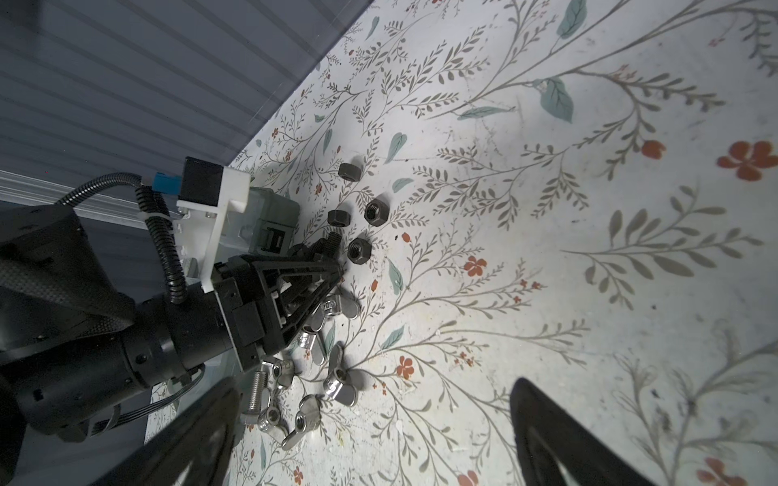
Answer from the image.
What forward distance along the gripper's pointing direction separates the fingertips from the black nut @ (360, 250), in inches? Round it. About 6 in along the axis.
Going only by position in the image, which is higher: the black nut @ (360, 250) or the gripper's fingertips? In the image, the black nut @ (360, 250) appears higher than the gripper's fingertips.
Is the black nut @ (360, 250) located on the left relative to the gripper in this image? Yes.
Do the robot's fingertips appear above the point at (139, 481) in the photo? Yes.
